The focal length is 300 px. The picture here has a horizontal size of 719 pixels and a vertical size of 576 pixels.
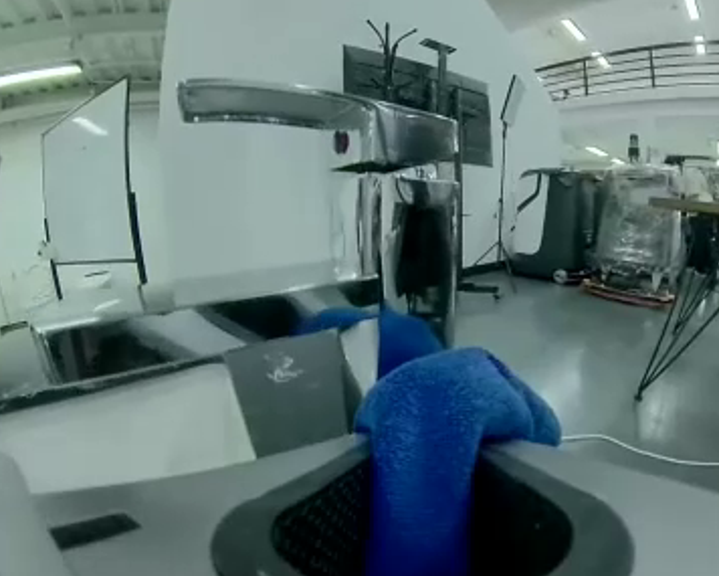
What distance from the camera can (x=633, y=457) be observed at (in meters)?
0.615

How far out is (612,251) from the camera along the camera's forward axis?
1807 millimetres

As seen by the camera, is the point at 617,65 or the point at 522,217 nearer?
the point at 522,217

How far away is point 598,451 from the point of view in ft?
2.239

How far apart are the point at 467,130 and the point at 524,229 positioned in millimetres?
1168

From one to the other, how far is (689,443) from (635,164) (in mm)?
1932

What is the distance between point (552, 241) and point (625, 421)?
78.69 inches

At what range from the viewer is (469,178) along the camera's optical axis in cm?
228.6

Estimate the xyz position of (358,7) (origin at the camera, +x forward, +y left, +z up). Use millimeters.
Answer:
(1598, 96, 1812)

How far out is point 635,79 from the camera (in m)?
3.077

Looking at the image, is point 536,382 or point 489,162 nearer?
point 536,382

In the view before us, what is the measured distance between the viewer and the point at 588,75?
12.819 feet

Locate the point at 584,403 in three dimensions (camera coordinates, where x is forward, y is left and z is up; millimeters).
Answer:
(906, -822, -443)

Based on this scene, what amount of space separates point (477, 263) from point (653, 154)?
70.50 inches

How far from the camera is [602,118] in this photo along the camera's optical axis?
3744 millimetres

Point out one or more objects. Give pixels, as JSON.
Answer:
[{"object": "cloth", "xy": [431, 463]}, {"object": "faucet", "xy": [328, 106]}]

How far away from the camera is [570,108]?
4.104 metres

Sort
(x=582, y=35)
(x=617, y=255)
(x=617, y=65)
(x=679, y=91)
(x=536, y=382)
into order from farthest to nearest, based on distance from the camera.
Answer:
1. (x=582, y=35)
2. (x=617, y=65)
3. (x=679, y=91)
4. (x=617, y=255)
5. (x=536, y=382)
